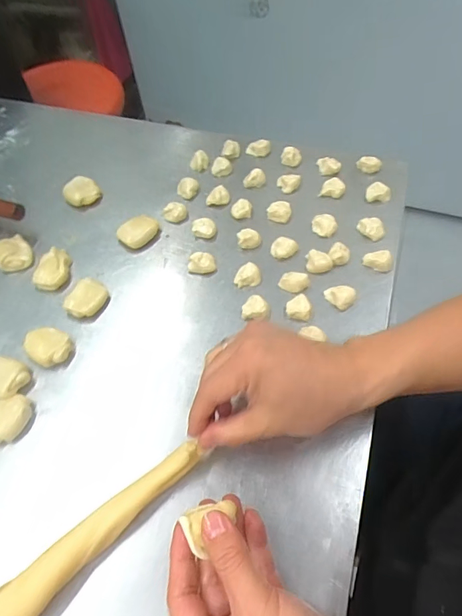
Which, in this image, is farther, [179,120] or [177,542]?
[179,120]

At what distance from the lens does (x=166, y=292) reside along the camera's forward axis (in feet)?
1.510

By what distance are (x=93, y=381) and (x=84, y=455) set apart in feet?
0.229

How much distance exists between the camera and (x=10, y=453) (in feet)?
1.246

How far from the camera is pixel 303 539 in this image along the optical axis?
12.85 inches

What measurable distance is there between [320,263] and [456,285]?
4.736ft

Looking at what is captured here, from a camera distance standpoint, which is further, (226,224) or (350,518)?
(226,224)

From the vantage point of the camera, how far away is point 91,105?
1190 millimetres

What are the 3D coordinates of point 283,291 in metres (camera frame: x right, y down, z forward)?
(0.056, -0.017, 0.451)

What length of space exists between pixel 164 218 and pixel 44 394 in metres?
0.241

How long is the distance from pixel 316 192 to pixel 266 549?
0.398 meters

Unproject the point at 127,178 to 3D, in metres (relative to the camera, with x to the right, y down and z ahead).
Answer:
(-0.138, -0.172, 0.567)

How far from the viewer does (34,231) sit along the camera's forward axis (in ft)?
1.684

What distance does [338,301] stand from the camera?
43.2cm

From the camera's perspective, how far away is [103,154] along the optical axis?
0.587m

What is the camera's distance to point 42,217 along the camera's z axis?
52.3 centimetres

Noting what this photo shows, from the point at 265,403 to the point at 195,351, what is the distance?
0.137 m

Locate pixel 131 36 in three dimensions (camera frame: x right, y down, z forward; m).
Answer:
(-0.359, -0.981, 1.542)

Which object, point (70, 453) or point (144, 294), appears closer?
point (70, 453)

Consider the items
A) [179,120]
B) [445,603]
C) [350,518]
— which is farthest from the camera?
[179,120]

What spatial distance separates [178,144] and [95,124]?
13.0 centimetres

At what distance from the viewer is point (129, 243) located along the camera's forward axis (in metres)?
0.490

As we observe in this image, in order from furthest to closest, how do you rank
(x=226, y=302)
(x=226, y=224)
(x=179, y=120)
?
(x=179, y=120)
(x=226, y=224)
(x=226, y=302)
